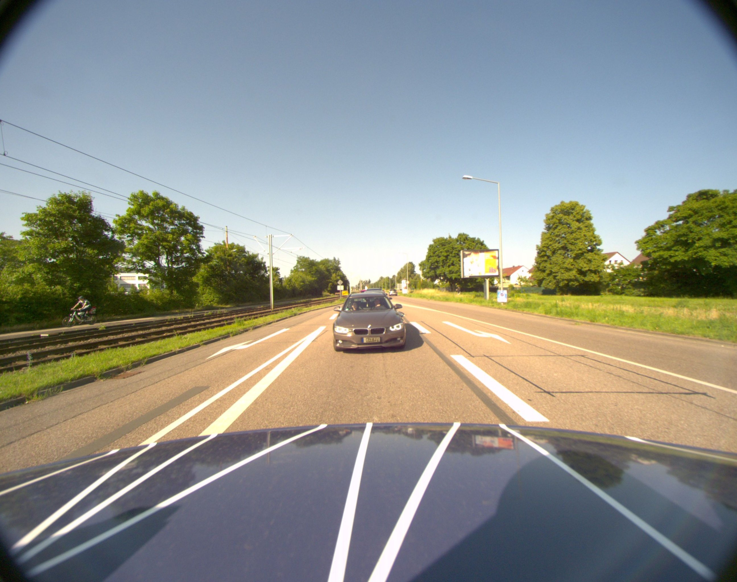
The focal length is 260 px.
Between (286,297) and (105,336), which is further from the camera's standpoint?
(286,297)

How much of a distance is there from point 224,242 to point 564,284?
51948 mm

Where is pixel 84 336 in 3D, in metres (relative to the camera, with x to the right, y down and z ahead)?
(-13.07, 1.94, 11.84)

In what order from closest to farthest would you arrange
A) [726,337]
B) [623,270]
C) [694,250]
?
[726,337]
[694,250]
[623,270]

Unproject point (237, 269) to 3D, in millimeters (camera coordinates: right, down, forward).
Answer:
(-17353, -3234, 33909)

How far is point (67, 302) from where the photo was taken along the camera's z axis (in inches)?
690

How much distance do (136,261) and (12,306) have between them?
37.7 feet

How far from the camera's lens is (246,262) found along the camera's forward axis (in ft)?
131

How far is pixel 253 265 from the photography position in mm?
40739

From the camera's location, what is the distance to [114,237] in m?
20.5

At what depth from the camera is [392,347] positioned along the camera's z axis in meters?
5.99

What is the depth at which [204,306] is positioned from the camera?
3082 centimetres

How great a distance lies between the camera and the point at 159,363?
6.74 meters

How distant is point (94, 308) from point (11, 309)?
3.28 metres

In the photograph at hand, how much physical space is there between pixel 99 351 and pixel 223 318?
30.8ft

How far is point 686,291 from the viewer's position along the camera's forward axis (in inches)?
1275

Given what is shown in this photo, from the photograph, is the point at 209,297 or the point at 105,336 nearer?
the point at 105,336

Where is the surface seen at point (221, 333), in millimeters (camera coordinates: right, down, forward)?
(-6233, 1682, 10899)

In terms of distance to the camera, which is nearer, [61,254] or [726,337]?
[726,337]

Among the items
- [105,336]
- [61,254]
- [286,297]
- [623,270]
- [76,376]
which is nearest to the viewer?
[76,376]

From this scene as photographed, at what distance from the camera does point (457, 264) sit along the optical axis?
58891 millimetres

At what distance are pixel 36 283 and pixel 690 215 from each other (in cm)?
5318

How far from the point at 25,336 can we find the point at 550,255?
5391 cm
